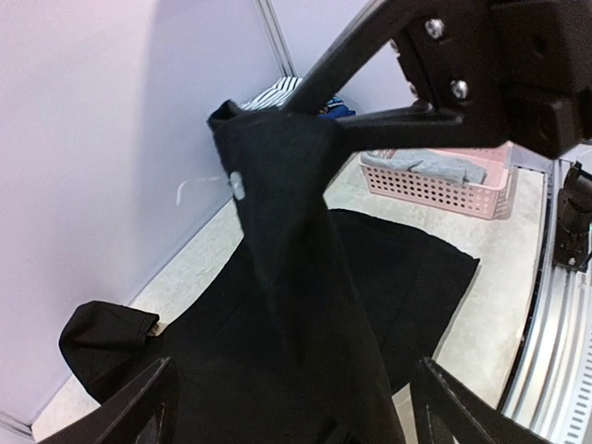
Question: distance between point <36, 270> and point <87, 349> (inches)? Answer in a sentence.
Answer: It comes to 7.5 inches.

Question: distance between point <400, 258> and point <237, 92> (inches)? Answer in a sentence.
Answer: It comes to 22.4 inches.

Question: distance between point <360, 145> and point <79, 411> (inches)? Answer in a sentence.
Answer: It comes to 28.4 inches.

Question: Which is closer to where the photo was taken from, point <237, 92> or point <400, 258>? Answer in a sentence.
Answer: Point <400, 258> is the nearer one.

Question: Compared with point <360, 145>, is point <36, 270> farther from the camera? Answer yes or no.
Answer: yes

Question: Tell me the distance from the camera to point <286, 391>. Measure in inches. Tell me briefly.
Answer: Looks like 16.0 inches.

Question: camera to point <87, 349> distance pls
Measure in inches. Tell me briefly.
Answer: About 18.2 inches from the camera.

